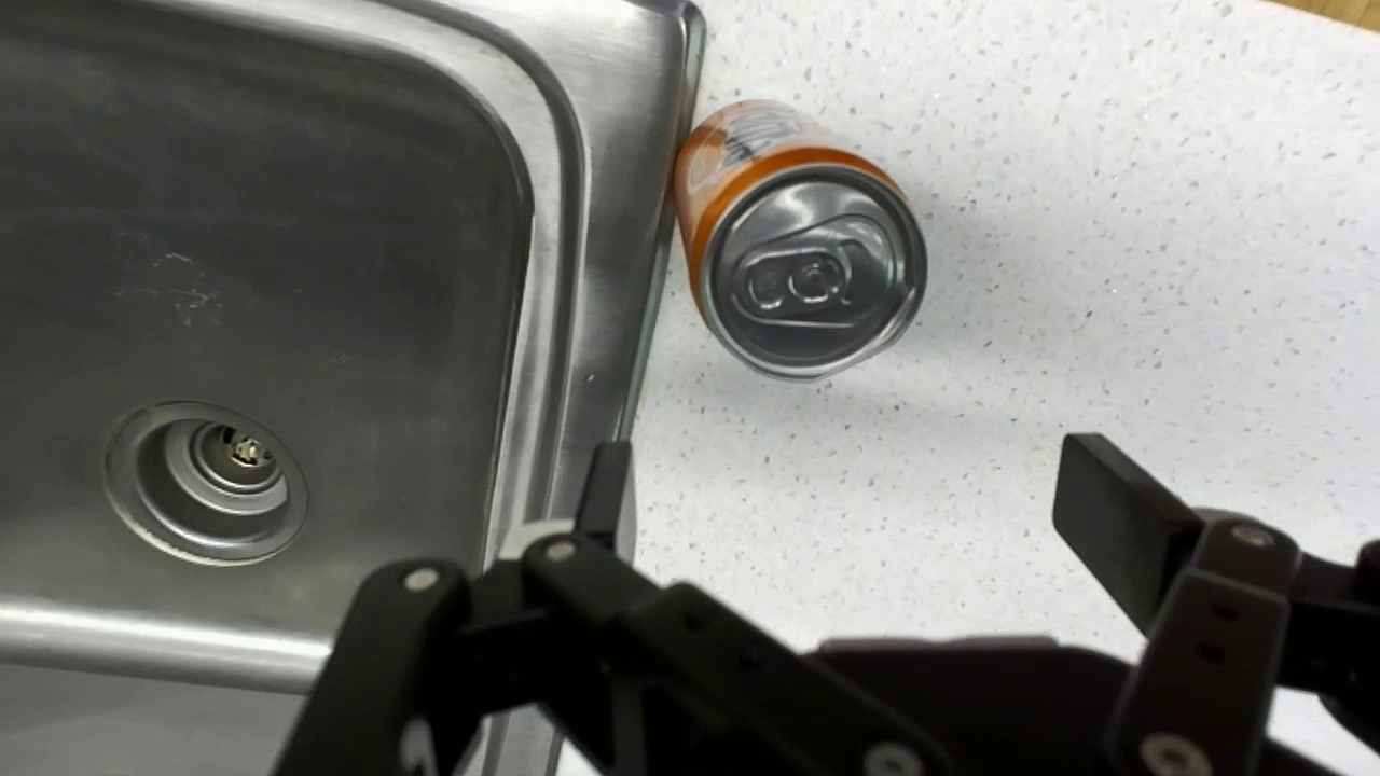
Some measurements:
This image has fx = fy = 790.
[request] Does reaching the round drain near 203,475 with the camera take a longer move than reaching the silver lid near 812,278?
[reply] yes
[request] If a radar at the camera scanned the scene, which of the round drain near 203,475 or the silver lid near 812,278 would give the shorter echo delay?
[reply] the silver lid
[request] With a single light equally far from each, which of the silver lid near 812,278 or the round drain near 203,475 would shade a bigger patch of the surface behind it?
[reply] the round drain
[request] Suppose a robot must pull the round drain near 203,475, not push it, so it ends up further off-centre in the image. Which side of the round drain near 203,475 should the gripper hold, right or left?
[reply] left
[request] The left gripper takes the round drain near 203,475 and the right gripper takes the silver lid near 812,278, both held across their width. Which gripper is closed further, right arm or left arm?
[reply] right arm
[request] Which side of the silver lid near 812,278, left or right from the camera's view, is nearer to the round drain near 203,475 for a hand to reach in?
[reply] left
